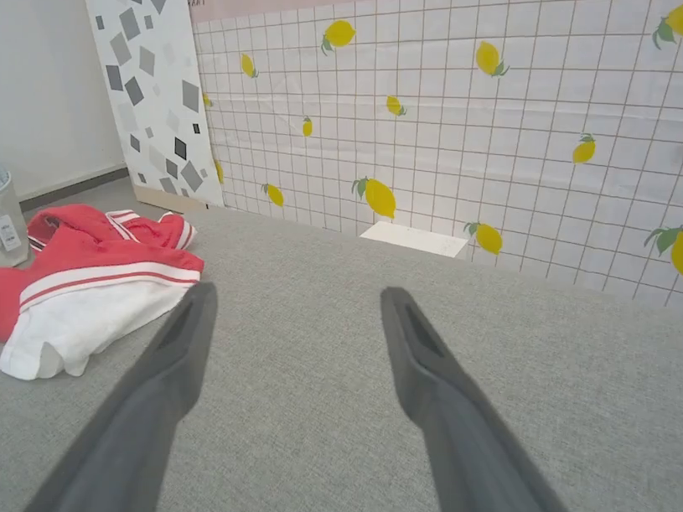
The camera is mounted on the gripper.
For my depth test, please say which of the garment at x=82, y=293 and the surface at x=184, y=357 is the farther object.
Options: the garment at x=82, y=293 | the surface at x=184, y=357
the garment at x=82, y=293
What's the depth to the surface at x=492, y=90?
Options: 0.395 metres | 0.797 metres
0.797 metres
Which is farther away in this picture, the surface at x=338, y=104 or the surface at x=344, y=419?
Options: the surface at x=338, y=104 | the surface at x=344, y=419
the surface at x=338, y=104
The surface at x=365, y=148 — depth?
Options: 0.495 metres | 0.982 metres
0.982 metres
